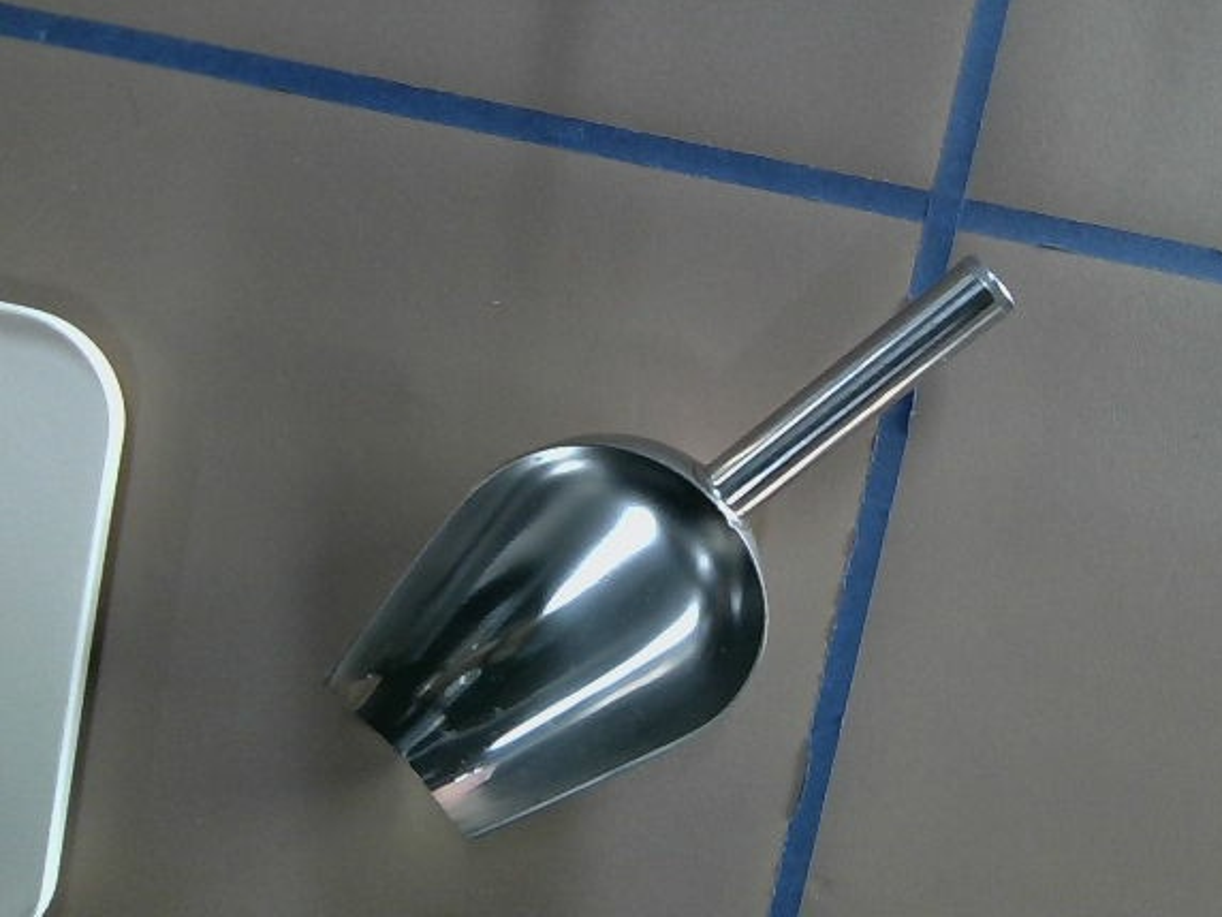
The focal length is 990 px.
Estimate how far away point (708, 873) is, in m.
0.34
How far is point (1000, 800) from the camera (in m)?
0.34
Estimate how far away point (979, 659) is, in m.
0.33
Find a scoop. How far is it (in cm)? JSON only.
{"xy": [571, 627], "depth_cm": 29.8}
